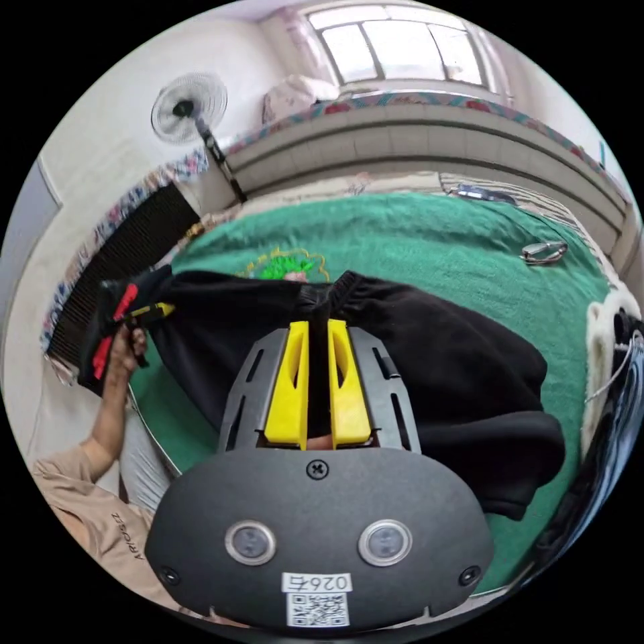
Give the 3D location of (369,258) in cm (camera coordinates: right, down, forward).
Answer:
(8.2, -12.2, 32.6)

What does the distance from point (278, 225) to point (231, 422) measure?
1.806ft

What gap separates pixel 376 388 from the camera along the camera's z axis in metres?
0.074

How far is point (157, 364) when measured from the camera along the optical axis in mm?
403

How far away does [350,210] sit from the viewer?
1.362 ft

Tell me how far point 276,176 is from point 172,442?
5.450ft

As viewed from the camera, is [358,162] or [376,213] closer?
[376,213]

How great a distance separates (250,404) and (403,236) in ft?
1.260

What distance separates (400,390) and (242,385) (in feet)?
0.220

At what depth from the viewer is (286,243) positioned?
454 millimetres

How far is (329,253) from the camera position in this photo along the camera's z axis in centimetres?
37.4

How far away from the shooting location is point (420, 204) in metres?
0.348

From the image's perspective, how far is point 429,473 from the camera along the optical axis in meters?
0.040

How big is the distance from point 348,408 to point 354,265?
30.0cm

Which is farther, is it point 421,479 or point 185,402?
point 185,402

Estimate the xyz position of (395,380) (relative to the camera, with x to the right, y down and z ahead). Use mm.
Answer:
(31, 24, 76)

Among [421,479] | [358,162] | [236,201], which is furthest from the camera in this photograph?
[236,201]

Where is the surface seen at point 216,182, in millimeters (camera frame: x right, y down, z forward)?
(-887, -1172, 1138)

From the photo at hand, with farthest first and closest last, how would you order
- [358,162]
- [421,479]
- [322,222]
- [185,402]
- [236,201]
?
[236,201], [358,162], [322,222], [185,402], [421,479]

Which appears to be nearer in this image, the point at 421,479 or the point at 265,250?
the point at 421,479

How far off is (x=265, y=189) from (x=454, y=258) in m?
1.612

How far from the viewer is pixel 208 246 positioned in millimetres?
652

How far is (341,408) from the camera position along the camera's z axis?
67 millimetres
